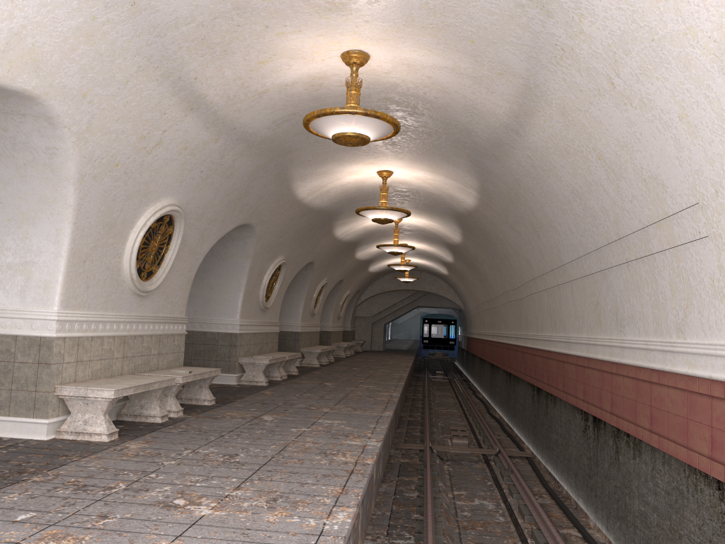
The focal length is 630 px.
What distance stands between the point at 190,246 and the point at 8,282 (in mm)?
2985

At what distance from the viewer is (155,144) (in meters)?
6.59

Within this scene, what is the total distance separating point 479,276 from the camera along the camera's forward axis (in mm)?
18308

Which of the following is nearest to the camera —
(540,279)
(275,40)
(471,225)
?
(275,40)

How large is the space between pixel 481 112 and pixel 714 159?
3.42 metres

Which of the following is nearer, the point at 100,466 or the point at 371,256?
the point at 100,466

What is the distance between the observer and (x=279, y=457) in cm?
567

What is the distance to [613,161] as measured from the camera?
17.9ft

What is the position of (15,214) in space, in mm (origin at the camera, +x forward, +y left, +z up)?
(6049, 3346, 549)

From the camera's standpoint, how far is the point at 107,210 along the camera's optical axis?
21.4ft

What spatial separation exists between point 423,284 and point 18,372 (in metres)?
25.0

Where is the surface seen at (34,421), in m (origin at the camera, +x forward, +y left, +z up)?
(5.98, 3.12, -1.43)

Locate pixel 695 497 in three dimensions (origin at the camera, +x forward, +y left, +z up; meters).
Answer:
(4.87, -2.59, -1.75)

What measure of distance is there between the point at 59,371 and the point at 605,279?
5.76 m

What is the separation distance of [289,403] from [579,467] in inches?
166

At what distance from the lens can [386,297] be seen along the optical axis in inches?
1232

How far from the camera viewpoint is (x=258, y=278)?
1278 cm

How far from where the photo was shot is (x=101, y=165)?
6.04 meters

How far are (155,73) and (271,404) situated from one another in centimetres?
530

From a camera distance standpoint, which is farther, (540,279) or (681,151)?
(540,279)

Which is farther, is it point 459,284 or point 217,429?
point 459,284

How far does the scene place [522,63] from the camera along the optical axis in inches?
215

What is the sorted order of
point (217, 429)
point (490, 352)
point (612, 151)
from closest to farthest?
point (612, 151)
point (217, 429)
point (490, 352)
